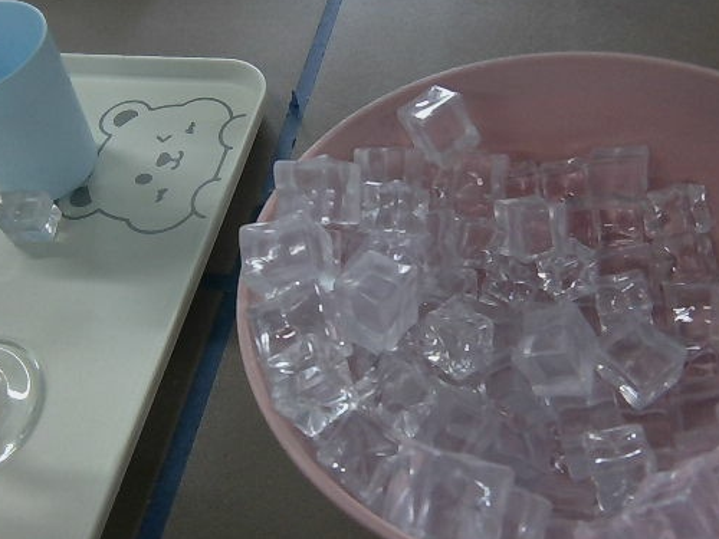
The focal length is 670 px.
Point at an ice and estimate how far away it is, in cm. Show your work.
Location: (28, 216)
Opposite edges: (27, 191), (27, 243)
Span in the image = 243 - 191 = 52 px
Actual span ≈ 2.8 cm
Distance from the camera = focal length × actual span / span in the image = 670 × 2.8 / 52 = 36.1 cm
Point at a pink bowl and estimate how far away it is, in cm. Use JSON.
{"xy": [718, 130], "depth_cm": 25.7}
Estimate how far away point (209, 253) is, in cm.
33.2
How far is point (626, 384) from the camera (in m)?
0.226
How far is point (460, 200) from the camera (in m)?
0.261
